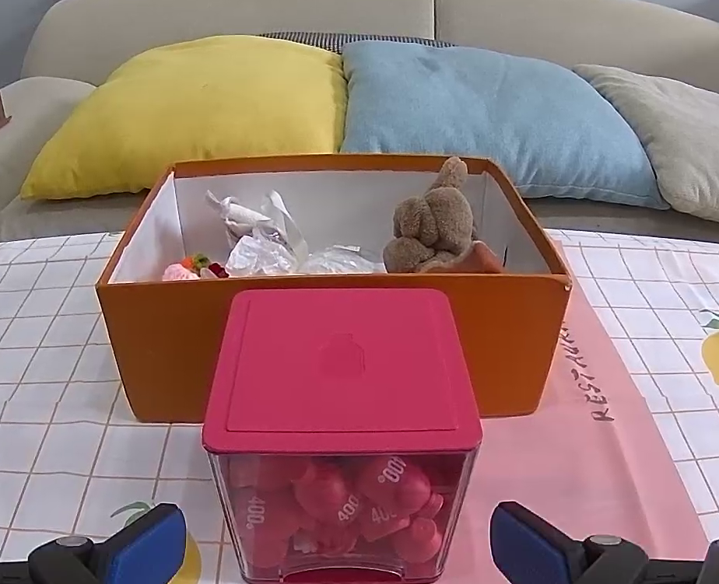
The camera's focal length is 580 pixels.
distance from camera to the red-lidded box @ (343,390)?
255 mm
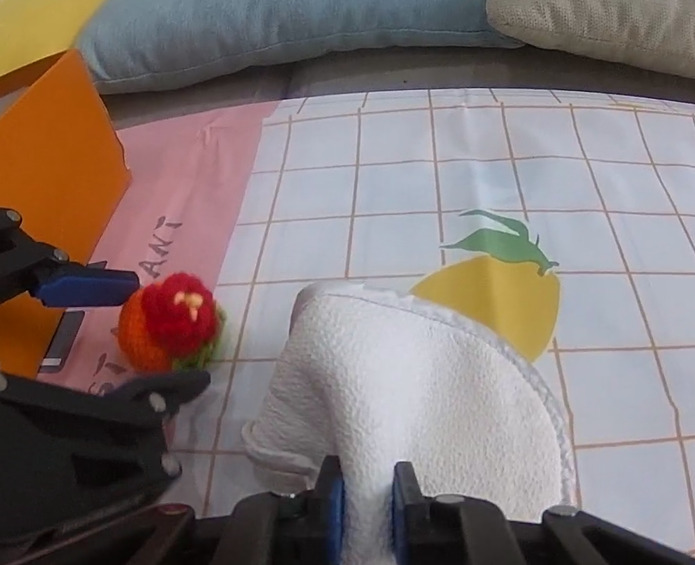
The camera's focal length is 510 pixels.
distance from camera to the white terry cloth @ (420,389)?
151 mm
